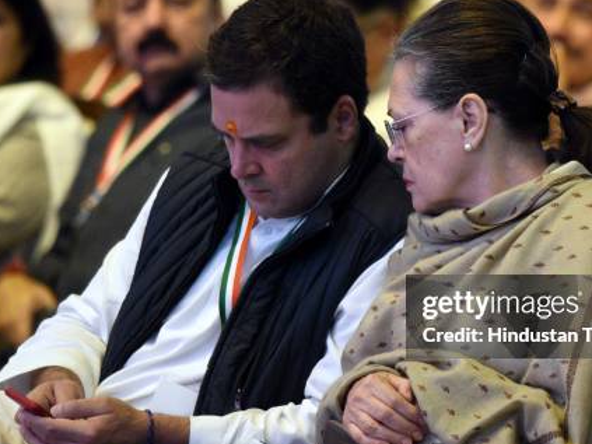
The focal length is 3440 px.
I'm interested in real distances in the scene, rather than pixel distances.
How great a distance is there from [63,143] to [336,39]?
4.26 metres

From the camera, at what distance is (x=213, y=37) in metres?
6.95

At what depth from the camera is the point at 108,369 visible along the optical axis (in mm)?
7243

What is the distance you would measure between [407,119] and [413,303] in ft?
1.23

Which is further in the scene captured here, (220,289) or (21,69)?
(21,69)

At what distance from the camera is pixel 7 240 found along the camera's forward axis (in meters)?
10.9

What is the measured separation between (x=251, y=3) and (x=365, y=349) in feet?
3.31

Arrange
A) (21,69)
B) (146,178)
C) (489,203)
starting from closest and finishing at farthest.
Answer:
1. (489,203)
2. (146,178)
3. (21,69)

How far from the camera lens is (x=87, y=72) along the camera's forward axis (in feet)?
45.2

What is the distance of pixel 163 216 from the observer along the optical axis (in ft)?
24.5

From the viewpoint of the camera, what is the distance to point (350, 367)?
6253 mm

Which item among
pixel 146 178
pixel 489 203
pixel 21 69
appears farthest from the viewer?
pixel 21 69

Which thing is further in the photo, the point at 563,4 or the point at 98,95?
the point at 98,95

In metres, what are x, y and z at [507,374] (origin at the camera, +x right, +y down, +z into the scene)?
(0.36, 0.26, 5.81)

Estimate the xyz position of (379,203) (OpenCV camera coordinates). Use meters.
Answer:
(0.17, -0.04, 6.91)

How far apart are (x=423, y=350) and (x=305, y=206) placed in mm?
1020

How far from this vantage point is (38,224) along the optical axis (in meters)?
11.1

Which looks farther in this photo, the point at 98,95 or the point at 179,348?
the point at 98,95

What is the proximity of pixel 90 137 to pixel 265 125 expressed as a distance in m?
4.07

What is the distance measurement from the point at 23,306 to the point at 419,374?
165 inches

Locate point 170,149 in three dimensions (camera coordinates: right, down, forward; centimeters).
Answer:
(-36, -21, 991)

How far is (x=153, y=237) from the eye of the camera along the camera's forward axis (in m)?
7.44

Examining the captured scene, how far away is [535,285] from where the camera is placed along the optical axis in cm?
581
